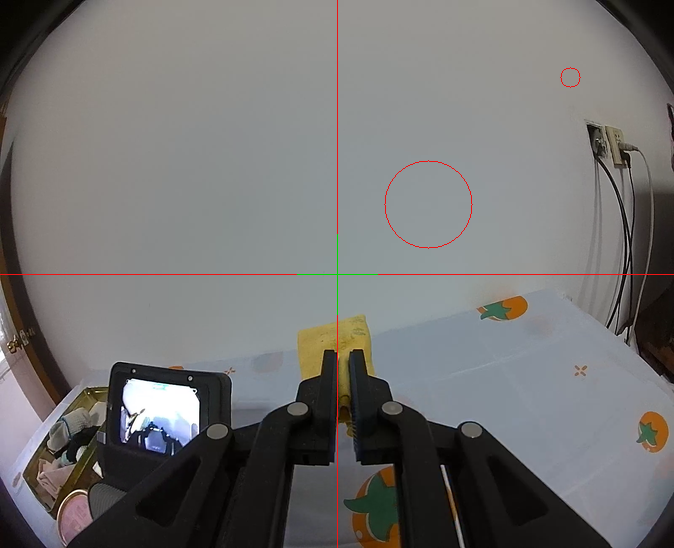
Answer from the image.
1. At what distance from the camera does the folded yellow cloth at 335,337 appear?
143 millimetres
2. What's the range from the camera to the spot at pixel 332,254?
316 millimetres
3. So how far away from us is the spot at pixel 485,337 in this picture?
285 millimetres
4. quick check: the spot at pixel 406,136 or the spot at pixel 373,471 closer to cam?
the spot at pixel 373,471
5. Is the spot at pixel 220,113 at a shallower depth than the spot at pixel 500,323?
yep
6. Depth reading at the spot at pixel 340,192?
282 millimetres
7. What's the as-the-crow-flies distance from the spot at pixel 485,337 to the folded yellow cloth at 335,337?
235 millimetres
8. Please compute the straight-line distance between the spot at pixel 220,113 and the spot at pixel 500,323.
442 millimetres
